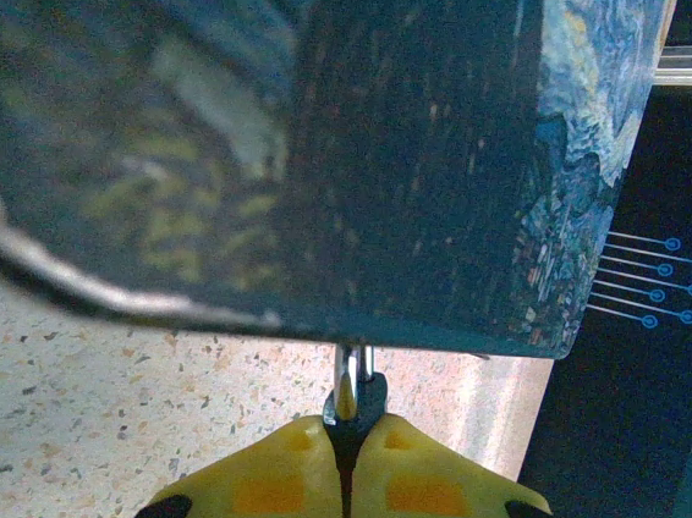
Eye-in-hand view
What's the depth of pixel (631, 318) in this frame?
Somewhere near 647 millimetres.
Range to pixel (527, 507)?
Somewhere near 60 millimetres.
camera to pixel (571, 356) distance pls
It's about 671 millimetres away.
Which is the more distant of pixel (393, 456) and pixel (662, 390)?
pixel (662, 390)
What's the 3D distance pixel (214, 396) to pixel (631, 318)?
Just about 670 millimetres.
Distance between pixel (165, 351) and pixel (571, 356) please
I'd say 674 millimetres.
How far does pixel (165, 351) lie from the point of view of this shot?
The depth is 116 millimetres.
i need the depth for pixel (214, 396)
133 millimetres, roughly.
